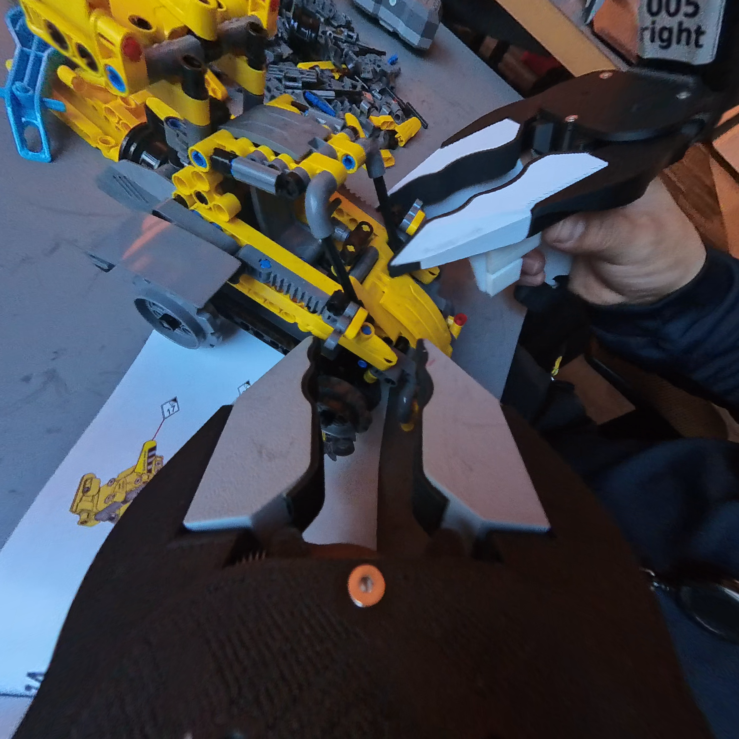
**the depth at point column 612, row 244, in mm?**
169 millimeters.

**the depth at the open instruction booklet near column 120, row 460, in mm?**
117 millimeters.

**the depth at the yellow-and-grey model vehicle near column 280, row 224, in mm?**
126 millimeters.

**the depth at point column 634, row 551, in mm?**
224 millimeters.

**the depth at point column 510, row 334, in mm?**
253 millimeters.

**the depth at point column 351, row 278, in mm?**
131 millimeters.

